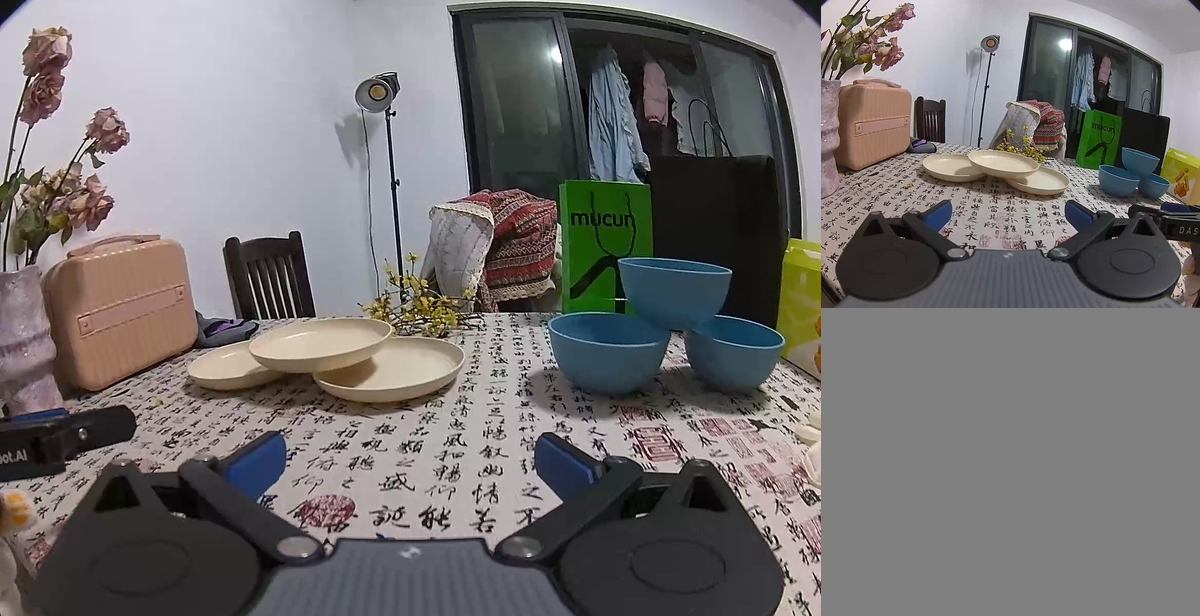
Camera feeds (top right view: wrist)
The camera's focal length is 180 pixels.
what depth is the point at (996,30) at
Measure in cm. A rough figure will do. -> around 183 centimetres
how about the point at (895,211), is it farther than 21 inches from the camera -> no
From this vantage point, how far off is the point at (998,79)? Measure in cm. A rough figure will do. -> around 197 centimetres
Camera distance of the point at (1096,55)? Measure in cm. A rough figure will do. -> around 246 centimetres
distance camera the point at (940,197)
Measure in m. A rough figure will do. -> around 0.36 metres
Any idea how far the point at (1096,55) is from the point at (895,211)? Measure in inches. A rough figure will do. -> around 133 inches
